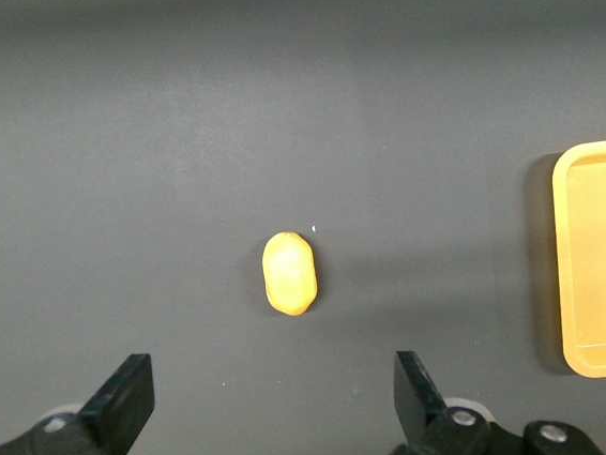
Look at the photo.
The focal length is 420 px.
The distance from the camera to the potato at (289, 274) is 44 cm.
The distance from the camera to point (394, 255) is 49 cm.
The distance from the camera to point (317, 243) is 49 cm.
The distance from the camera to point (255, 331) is 50 cm.
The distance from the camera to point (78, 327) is 50 cm.
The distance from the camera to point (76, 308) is 50 cm.
